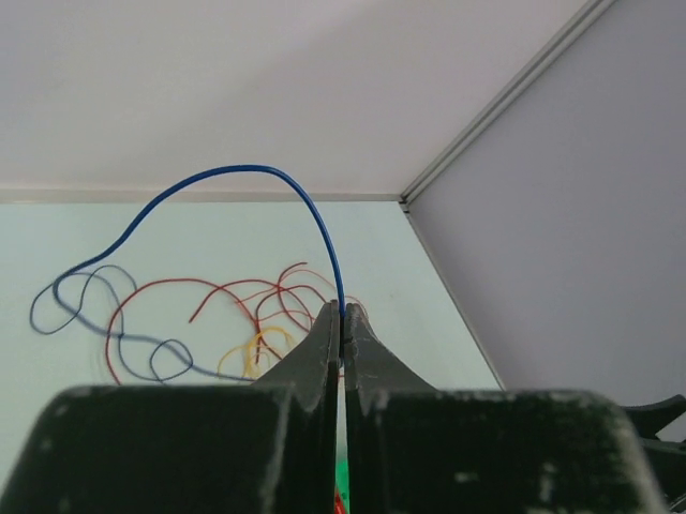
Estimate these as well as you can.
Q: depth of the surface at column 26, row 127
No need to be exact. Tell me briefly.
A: About 19 inches from the camera.
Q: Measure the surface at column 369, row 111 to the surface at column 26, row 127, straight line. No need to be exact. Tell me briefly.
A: Roughly 20 inches in a straight line.
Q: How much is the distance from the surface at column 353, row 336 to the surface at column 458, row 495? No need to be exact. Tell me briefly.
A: My estimate is 3 inches.
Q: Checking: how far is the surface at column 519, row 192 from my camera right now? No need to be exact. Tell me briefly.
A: The surface at column 519, row 192 sits about 35 inches away.
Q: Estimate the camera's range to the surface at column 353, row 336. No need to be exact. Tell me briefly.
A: Roughly 4 inches from the viewpoint.
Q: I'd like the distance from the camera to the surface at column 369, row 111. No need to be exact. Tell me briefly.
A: Estimated at 29 inches.
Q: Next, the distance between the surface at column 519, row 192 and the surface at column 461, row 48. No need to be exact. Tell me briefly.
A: 13 inches
